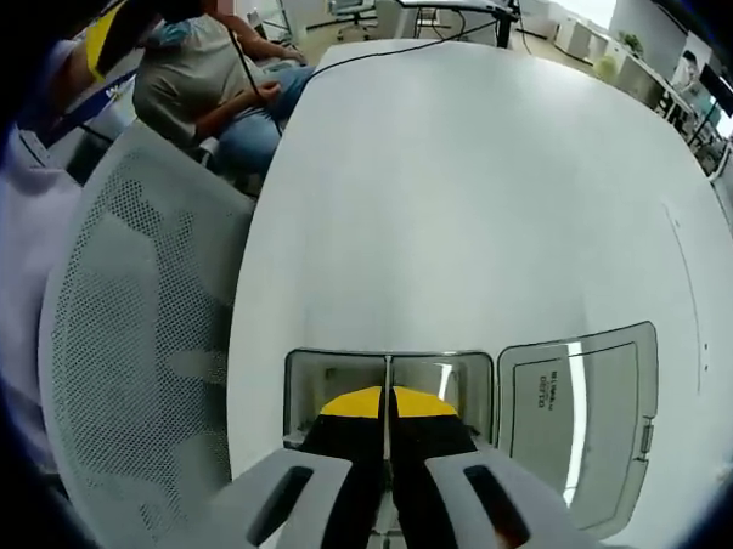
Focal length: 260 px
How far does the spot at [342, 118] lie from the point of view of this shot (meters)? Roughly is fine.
approx. 0.27 meters
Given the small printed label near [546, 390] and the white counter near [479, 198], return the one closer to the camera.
the small printed label
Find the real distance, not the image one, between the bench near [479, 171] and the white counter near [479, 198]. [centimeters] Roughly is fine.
approx. 4 centimeters
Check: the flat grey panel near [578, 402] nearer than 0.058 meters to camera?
no
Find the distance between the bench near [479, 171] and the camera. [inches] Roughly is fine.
approx. 9 inches
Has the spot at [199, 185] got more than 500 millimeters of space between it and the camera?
no
